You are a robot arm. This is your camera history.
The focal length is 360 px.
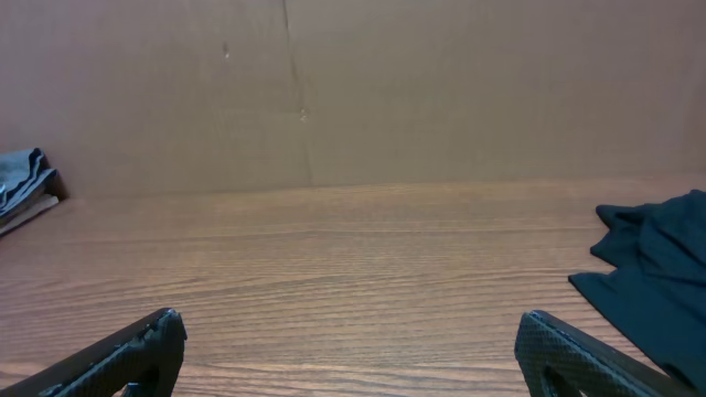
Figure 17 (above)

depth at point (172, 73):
562 mm
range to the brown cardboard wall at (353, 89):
558 mm
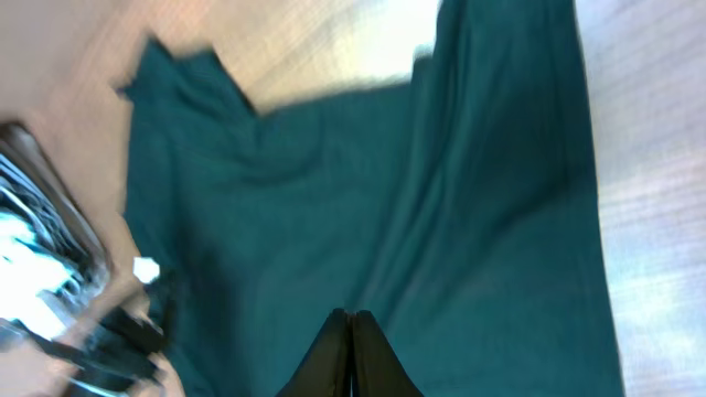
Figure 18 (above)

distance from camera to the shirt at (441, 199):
317 mm
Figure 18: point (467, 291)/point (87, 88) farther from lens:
Point (87, 88)
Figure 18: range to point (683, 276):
262 mm
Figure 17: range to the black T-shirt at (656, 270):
352 mm
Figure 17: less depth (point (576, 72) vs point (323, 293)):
Point (323, 293)
